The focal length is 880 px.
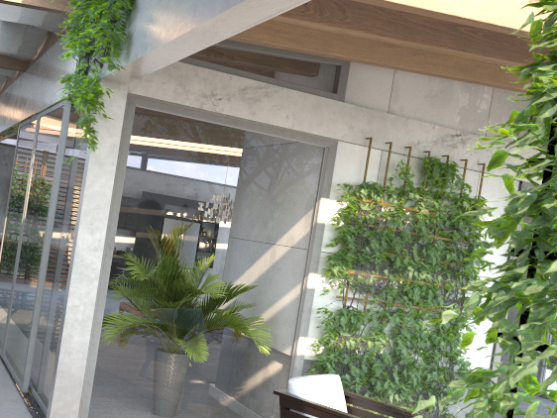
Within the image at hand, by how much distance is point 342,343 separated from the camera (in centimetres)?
749

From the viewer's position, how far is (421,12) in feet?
17.5

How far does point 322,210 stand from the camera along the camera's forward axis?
7.52 m

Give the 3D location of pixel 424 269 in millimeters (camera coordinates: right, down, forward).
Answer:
(1300, 541, 7736)

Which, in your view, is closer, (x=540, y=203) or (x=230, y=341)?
(x=540, y=203)

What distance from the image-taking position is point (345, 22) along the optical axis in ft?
19.7

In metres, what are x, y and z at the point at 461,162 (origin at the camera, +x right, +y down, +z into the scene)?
(1.68, -0.42, 8.03)

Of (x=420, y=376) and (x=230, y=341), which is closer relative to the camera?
(x=230, y=341)

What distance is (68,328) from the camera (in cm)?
672

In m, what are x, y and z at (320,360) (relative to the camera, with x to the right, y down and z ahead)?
(0.35, 1.27, 7.31)

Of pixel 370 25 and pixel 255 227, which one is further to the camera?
pixel 255 227

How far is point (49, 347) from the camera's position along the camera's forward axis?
7.72m

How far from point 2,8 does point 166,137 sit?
8.84 ft

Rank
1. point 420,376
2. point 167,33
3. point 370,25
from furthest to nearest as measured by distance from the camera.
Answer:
point 420,376, point 370,25, point 167,33

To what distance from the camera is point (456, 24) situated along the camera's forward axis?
6354 millimetres

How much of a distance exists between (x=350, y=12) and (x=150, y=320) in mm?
2851

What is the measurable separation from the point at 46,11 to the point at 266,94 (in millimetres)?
2691

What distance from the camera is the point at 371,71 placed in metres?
7.69

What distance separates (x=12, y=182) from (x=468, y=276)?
6.27 metres

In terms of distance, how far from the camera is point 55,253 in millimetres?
8113

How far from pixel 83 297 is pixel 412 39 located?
3.10 metres

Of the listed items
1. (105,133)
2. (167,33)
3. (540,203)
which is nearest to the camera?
(540,203)

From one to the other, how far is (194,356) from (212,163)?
1566 millimetres
